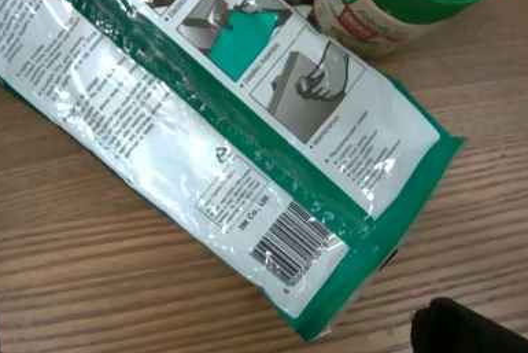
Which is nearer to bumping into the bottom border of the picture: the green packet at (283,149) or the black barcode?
the black barcode

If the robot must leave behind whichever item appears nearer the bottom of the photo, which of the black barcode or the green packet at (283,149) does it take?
the green packet

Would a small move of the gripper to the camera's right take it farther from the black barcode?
no

